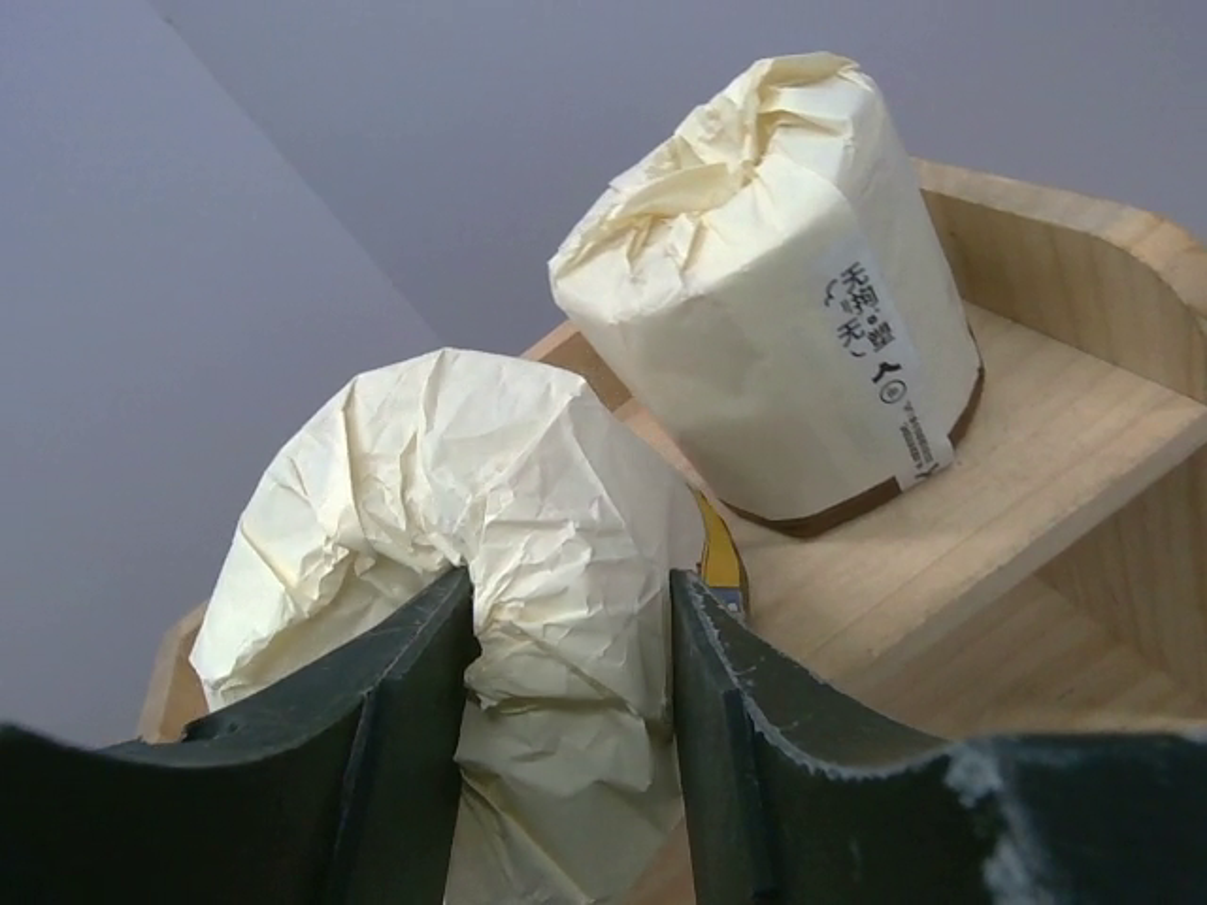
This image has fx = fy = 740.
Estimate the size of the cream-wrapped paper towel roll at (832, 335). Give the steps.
Real size ≈ 13.5 cm
Endpoints: (669, 137), (940, 467)
Apparent size = sqrt((940 - 669)^2 + (467 - 137)^2) = 427 px
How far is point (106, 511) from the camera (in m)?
0.522
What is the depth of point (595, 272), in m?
0.214
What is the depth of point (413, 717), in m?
0.095
